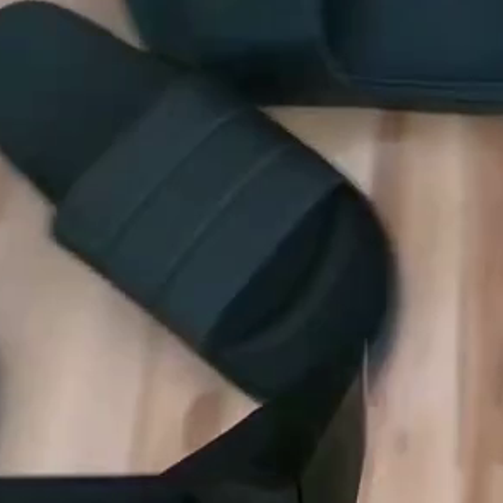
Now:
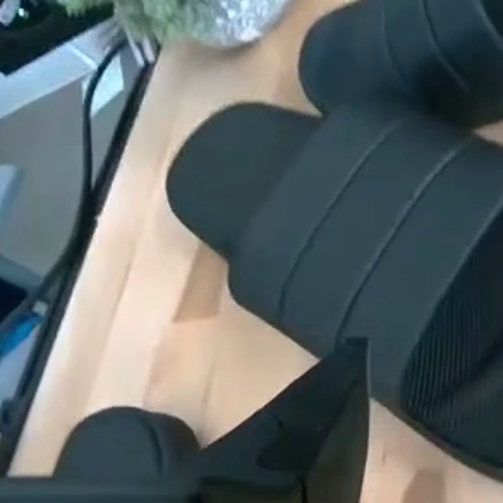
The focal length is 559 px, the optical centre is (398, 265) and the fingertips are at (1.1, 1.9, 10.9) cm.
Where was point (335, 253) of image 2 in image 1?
[166, 223]
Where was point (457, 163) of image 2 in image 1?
[277, 163]
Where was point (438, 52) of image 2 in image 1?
[270, 45]
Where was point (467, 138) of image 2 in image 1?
[287, 142]
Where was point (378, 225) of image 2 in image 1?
[206, 206]
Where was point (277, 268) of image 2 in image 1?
[109, 220]
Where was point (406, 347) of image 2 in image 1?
[219, 308]
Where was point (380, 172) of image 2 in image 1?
[212, 159]
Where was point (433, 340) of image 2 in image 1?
[238, 299]
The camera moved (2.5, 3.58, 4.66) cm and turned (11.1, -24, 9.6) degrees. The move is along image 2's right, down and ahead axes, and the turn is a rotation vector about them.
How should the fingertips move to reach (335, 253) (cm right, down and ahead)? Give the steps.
Match in image 1: (166, 223)
Lens distortion: small
With the camera's turn undone = (166, 223) rotated by (-11.1, 24, -9.6) degrees = (416, 350)
Parallax in y = 350 - 253 = 97 px
Pixels from centre = 350 - 265 = 85 px
Depth = (focal length * move down - pixels from centre * move ahead) / parallax = (559 * 3.58 - 85 * 4.66) / 97 = (2001.22 - 396.1) / 97 = 1605.12 / 97 = 16.5 cm
Right of the camera = (x - centre x) * depth / focal length = (335 - 398) * 16.5 / 559 = -1.9 cm
Down from the camera = (y - centre y) * depth / focal length = (253 - 265) * 16.5 / 559 = -0.4 cm
From the fingertips = (right, down, depth) - fingertips = (-1.9, -0.4, 16.5) - (1.1, 1.9, 10.9) = (-3.0, -2.3, 5.6) cm
If I closed now, would that point be between the fingertips? no
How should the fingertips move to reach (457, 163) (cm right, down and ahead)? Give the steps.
Match in image 1: (277, 163)
Lens distortion: small
With the camera's turn undone = (277, 163) rotated by (-11.1, 24, -9.6) degrees = (508, 275)
Parallax in y = 275 - 163 = 112 px
Pixels from centre = 275 - 265 = 10 px
Depth = (focal length * move down - pixels from centre * move ahead) / parallax = (559 * 3.58 - 10 * 4.66) / 112 = (2001.22 - 46.6) / 112 = 1954.62 / 112 = 17.5 cm
Right of the camera = (x - centre x) * depth / focal length = (457 - 398) * 17.5 / 559 = 1.8 cm
Down from the camera = (y - centre y) * depth / focal length = (163 - 265) * 17.5 / 559 = -3.2 cm
From the fingertips = (right, down, depth) - fingertips = (1.8, -3.2, 17.5) - (1.1, 1.9, 10.9) = (0.7, -5.1, 6.6) cm
If I closed now, would that point be between the fingertips? no
